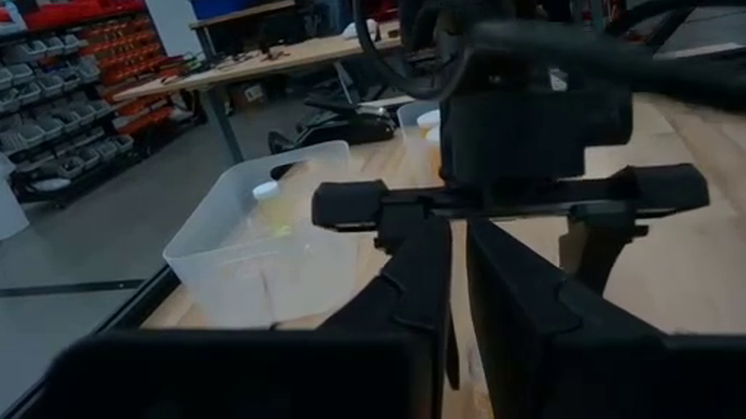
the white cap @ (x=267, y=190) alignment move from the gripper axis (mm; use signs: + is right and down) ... -172, 142
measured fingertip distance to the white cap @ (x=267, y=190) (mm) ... 419
